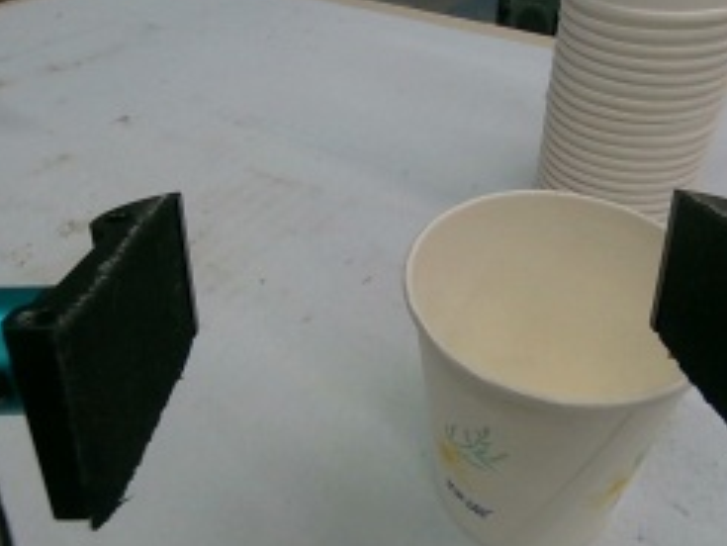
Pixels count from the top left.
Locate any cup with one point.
(x=541, y=369)
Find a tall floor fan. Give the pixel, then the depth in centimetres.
Can't see any tall floor fan.
